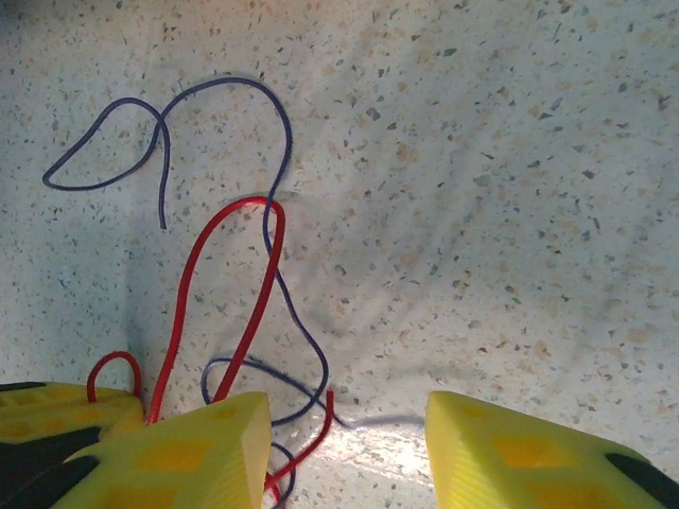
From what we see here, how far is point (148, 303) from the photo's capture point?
0.18 m

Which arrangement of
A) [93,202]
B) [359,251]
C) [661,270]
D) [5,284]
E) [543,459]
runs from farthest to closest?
[5,284] → [93,202] → [359,251] → [661,270] → [543,459]

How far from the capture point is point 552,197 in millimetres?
115

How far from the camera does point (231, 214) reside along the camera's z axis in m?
0.16

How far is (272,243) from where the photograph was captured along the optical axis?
0.500ft

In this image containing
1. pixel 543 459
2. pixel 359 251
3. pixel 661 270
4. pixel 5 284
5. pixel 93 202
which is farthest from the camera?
pixel 5 284

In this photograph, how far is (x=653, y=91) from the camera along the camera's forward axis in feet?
0.34

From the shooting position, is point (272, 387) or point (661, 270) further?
point (272, 387)

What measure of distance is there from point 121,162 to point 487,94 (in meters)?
0.15

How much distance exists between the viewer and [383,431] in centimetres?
14.2

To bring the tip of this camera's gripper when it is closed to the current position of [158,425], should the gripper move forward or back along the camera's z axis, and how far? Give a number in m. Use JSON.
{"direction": "back", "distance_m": 0.019}

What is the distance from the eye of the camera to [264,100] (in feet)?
0.48

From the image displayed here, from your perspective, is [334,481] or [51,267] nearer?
[334,481]

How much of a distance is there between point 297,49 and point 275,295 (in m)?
0.09

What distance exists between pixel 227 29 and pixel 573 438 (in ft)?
0.53

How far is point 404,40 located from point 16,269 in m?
0.22

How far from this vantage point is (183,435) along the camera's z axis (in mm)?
71

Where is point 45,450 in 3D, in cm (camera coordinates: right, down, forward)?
(-9.5, 6.1, 13.2)

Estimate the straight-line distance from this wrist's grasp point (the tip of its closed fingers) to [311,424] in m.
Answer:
0.07

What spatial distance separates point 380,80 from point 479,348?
89 mm

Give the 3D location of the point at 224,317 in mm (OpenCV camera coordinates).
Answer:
(-46, 23, 163)

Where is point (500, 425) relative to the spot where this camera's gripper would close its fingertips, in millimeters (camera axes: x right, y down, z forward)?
(26, -5, -21)

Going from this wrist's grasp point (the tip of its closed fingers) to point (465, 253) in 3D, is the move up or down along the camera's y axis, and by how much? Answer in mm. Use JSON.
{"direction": "up", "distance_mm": 36}

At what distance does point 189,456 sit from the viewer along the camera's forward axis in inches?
2.82

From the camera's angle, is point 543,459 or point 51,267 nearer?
point 543,459

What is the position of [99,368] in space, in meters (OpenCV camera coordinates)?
(-0.112, 0.051, 0.191)

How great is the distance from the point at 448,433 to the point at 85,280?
0.18m
